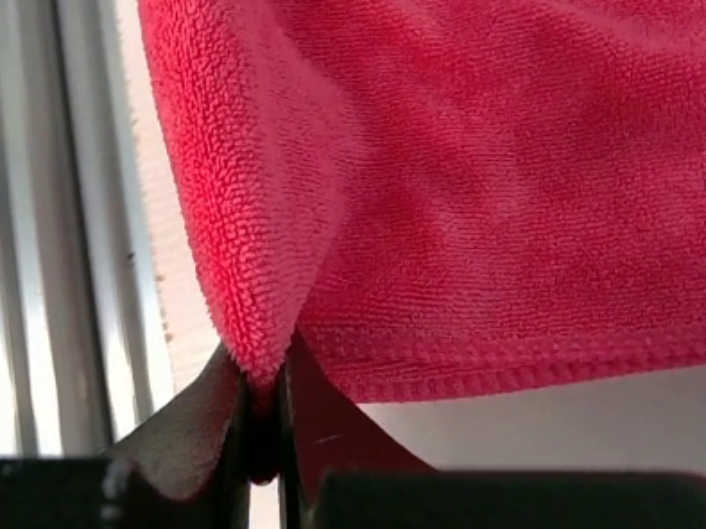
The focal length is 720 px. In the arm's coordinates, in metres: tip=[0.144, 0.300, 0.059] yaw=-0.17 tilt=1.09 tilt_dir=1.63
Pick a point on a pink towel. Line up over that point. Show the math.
Pink towel: pixel (495, 76)
Spot straight below the gripper: (261, 324)
Error right in the picture: about 0.047 m
Error up in the picture: about 0.060 m
Picture right, in the arm's axes = (cos(yaw), sin(yaw)) = (cos(-0.17), sin(-0.17)) = (0.986, -0.169)
Picture up, in the arm's axes = (-sin(yaw), cos(yaw)) = (0.169, 0.986)
Move = error right * picture right + error up * picture up = 0.047 * (0.986, -0.169) + 0.060 * (0.169, 0.986) = (0.056, 0.051) m
Target = tip + move = (0.144, 0.300) + (0.056, 0.051) = (0.200, 0.351) m
Length of the move = sqrt(0.056^2 + 0.051^2) = 0.076 m
Lined up before the move (within 0.02 m)? 0.076 >= 0.02, so no
